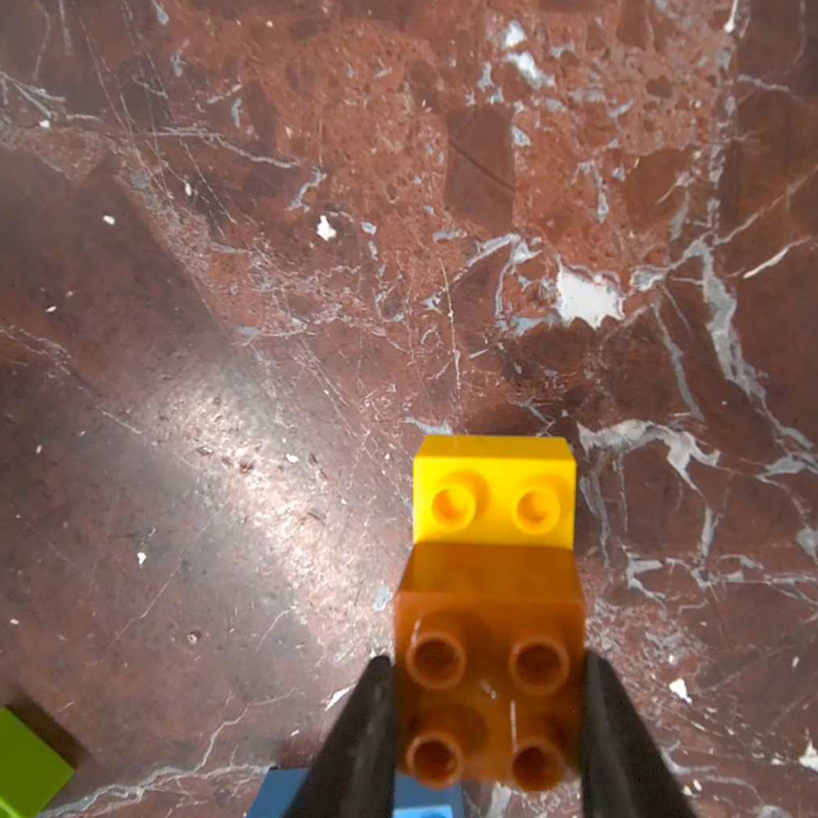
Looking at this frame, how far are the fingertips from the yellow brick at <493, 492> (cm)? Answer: 3.0
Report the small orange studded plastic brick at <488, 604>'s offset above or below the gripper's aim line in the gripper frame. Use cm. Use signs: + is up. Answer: 1.7
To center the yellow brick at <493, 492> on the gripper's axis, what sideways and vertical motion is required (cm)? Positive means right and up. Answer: [0.1, 2.2]
